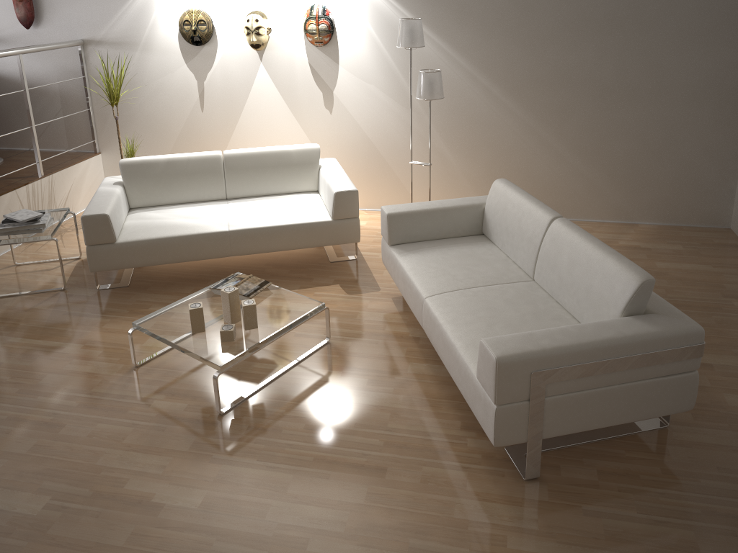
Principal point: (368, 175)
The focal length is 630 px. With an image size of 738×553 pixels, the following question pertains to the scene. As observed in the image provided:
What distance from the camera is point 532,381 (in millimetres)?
2362

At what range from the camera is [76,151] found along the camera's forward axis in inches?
236

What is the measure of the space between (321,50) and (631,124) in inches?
99.7

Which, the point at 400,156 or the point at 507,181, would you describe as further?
the point at 400,156

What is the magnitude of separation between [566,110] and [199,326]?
3.26m

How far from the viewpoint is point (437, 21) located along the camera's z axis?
4.97 m

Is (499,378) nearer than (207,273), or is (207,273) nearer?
(499,378)

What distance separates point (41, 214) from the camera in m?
4.19

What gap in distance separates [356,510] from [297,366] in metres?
1.01

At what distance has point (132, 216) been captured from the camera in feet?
14.5

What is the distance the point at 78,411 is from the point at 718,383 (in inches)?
121

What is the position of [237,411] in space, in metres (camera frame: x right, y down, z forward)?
(-0.62, 1.11, 2.96)

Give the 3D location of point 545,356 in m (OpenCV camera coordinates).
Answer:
(0.66, 0.67, 2.35)

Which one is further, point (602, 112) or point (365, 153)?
point (365, 153)

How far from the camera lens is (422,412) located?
2.92m

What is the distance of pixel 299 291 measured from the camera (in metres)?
4.11

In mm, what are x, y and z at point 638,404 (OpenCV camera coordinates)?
(1075, 914, 2521)

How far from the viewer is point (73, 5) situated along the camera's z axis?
5.58 m

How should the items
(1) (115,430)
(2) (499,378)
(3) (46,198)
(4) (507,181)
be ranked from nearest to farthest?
(2) (499,378) < (1) (115,430) < (4) (507,181) < (3) (46,198)

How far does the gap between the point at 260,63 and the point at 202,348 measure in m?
2.95

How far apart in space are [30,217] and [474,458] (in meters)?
3.19

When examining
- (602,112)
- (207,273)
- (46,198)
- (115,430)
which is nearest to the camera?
(115,430)

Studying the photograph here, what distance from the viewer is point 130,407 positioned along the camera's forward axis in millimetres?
3012
